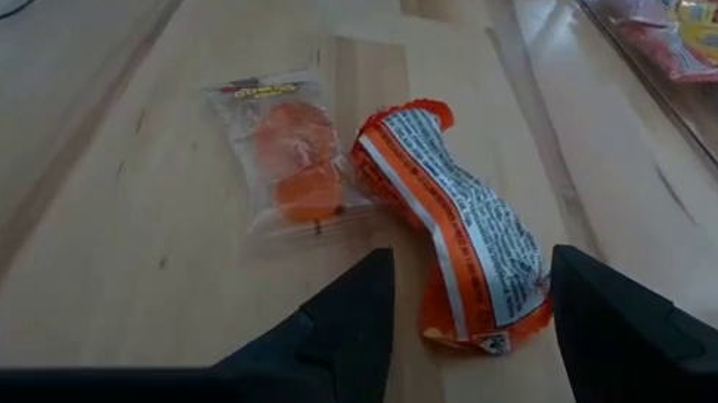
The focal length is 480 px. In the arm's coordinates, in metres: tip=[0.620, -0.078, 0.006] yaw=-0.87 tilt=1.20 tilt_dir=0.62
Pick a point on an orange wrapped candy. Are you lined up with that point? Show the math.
Orange wrapped candy: at (448, 235)
Where the gripper would land if lowered vertically: (461, 265)
Offset right in the picture ≈ -0.004 m
Offset up in the picture ≈ 0.003 m
Picture right, in the arm's axes = (cos(yaw), sin(yaw)) = (cos(-0.87), sin(-0.87)) = (0.645, -0.764)
Picture up, in the arm's axes = (-sin(yaw), cos(yaw)) = (0.764, 0.645)
Move = offset right × picture right + offset up × picture up = -0.004 × (0.645, -0.764) + 0.003 × (0.764, 0.645) = (0.000, 0.005) m
New position = tip + move = (0.620, -0.078) + (0.000, 0.005) = (0.620, -0.073) m
Distance to move = √(0.000² + 0.005²) = 0.005 m
Lined up (within 0.02 m)? 0.005 < 0.02, so yes
